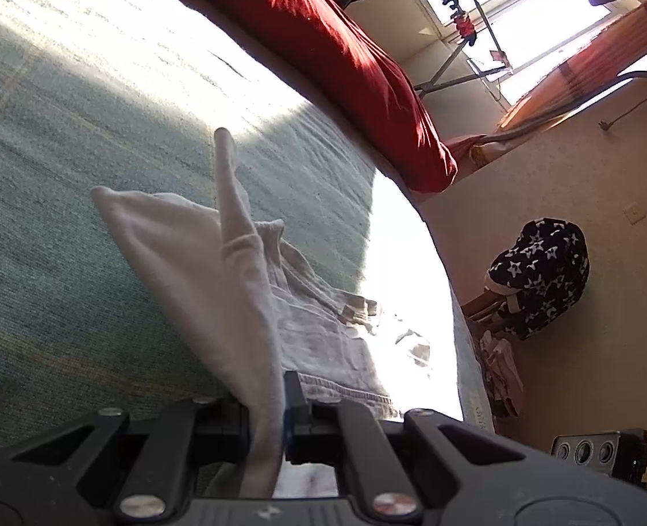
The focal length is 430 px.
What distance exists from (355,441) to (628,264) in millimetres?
1871

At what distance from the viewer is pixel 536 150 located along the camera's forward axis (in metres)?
1.89

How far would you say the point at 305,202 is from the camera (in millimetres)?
424

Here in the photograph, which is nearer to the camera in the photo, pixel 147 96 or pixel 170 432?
pixel 170 432

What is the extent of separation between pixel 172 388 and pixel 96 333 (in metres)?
0.04

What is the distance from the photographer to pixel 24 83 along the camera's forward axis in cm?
18.4

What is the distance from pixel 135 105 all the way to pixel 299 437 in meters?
0.26

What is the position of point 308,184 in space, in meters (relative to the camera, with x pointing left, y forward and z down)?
(0.016, 0.459, -0.085)

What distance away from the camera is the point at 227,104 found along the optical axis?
399mm

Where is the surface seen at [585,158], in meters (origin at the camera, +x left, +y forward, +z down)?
(-1.262, 1.718, -0.498)

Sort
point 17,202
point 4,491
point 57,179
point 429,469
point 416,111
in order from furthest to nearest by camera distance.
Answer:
point 416,111 → point 57,179 → point 17,202 → point 429,469 → point 4,491

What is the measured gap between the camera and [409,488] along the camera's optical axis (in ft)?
0.22

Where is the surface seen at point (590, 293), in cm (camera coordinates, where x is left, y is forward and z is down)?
(-111.0, 151.2, 11.2)

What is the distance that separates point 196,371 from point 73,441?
4.90 inches

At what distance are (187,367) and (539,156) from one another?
2.11m

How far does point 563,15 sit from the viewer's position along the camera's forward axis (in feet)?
7.09

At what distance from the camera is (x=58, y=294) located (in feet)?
0.50

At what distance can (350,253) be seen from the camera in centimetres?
45.1

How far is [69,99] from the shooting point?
21.1 centimetres

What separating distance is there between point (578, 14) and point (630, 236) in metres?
1.66

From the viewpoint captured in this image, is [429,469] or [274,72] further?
[274,72]

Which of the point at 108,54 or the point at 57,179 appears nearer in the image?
the point at 57,179

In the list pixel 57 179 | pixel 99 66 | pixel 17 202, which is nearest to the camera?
pixel 17 202
